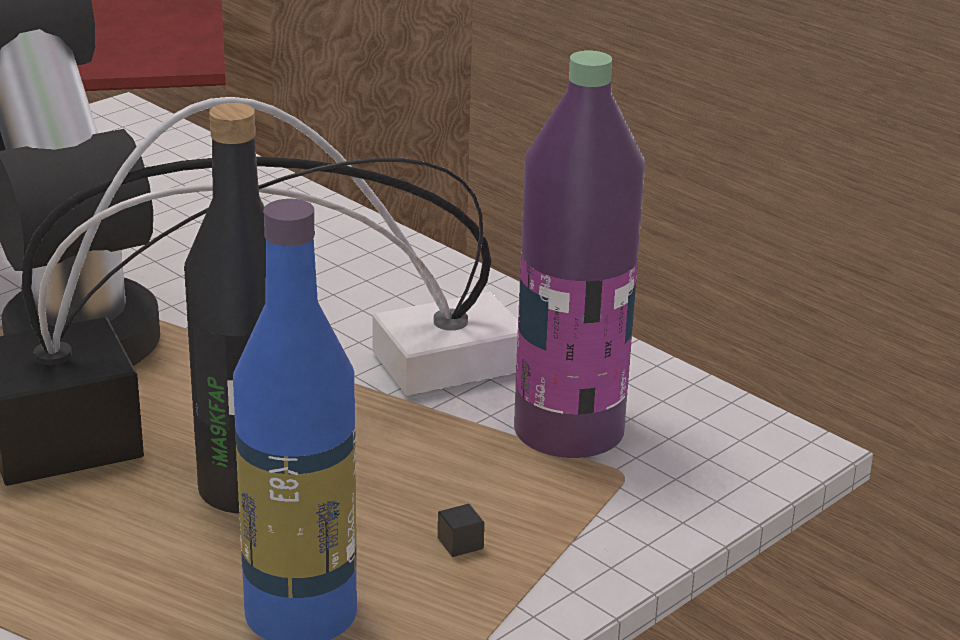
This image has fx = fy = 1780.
straight-line distance pixel (549, 287) to the bottle at (578, 269): 0.03 meters
the bottle at (578, 269) z distance from camera: 1.30 meters
pixel (278, 612) to the block at (460, 530) straight line: 0.15 meters
lens-to-block at (460, 530) distance: 1.25 meters
camera-to-pixel (445, 566) distance: 1.25 meters
closest to lens, pixel (885, 41) or pixel (249, 501): pixel (249, 501)
pixel (634, 529) distance from lens: 1.30 meters
3D dist pixel (249, 501) to pixel (445, 566): 0.18 meters
